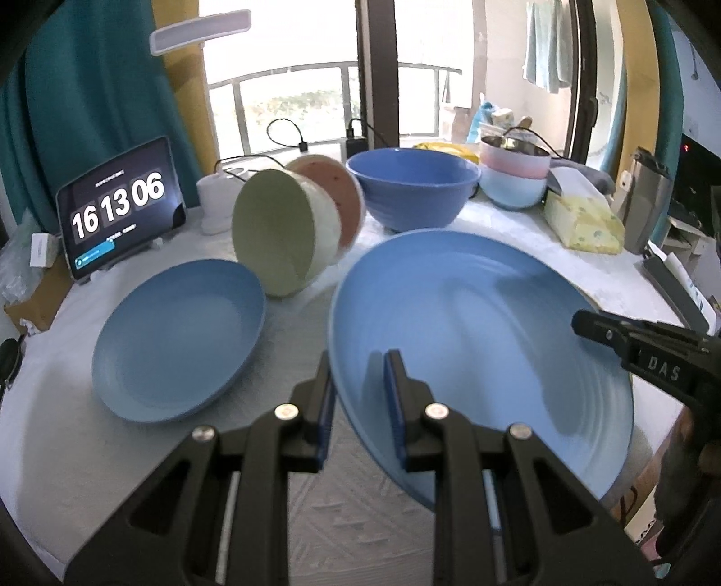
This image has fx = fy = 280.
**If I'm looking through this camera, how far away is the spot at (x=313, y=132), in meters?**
approximately 1.764 meters

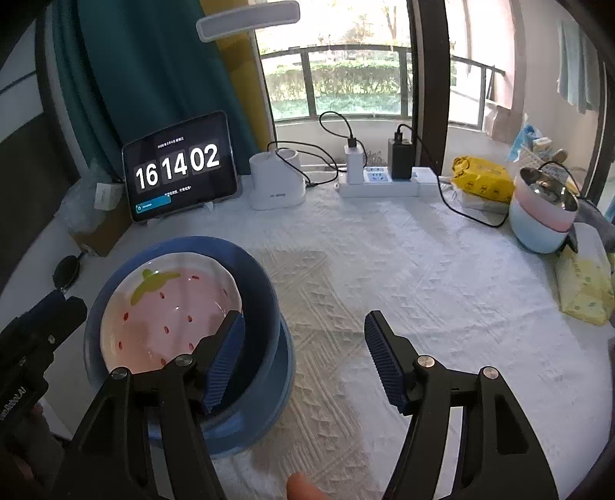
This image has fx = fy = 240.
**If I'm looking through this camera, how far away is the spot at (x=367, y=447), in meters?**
approximately 0.141 meters

